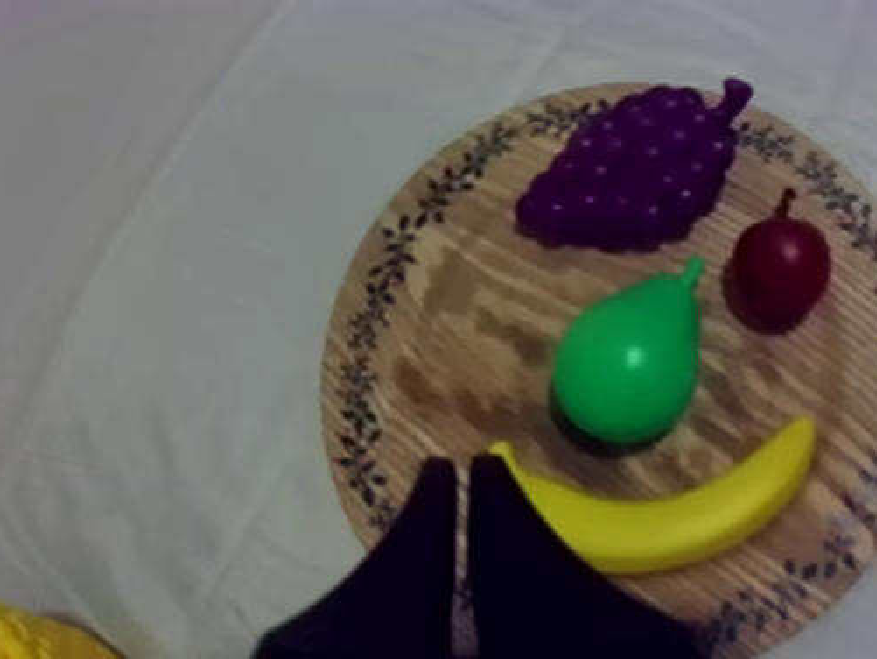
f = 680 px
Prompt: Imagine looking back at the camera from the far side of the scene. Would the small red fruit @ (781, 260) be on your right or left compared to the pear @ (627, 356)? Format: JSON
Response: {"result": "left"}

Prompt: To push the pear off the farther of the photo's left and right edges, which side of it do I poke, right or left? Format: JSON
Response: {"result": "right"}

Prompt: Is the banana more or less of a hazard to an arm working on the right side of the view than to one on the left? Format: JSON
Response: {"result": "more"}

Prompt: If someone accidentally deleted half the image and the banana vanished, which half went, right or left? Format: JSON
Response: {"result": "right"}

